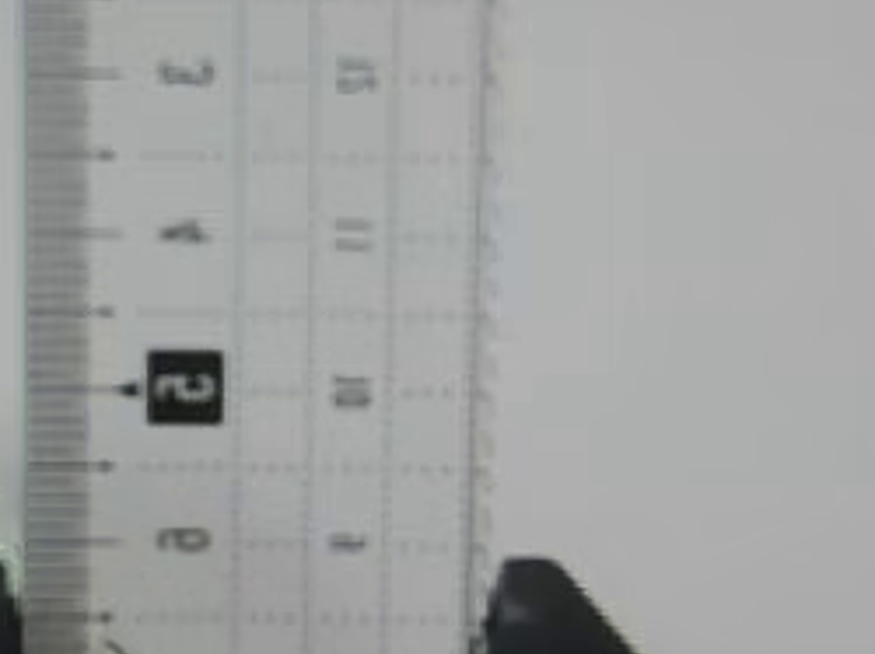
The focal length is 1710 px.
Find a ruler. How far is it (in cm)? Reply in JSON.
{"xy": [253, 281], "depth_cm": 10.5}
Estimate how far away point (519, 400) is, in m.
0.43
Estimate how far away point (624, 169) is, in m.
0.53
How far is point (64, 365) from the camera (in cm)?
10.6
